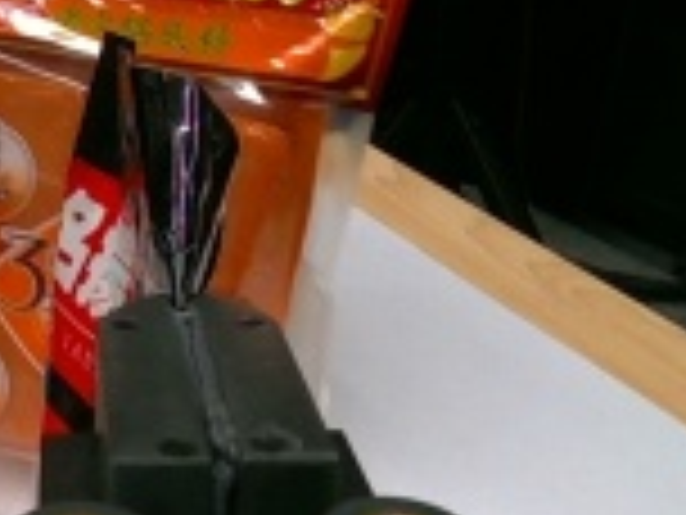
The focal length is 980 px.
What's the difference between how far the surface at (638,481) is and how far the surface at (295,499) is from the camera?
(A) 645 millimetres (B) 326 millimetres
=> B
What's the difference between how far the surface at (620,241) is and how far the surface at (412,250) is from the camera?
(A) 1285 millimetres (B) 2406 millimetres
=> A
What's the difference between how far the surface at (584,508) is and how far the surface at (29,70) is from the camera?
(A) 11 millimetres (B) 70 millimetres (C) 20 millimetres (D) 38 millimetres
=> B
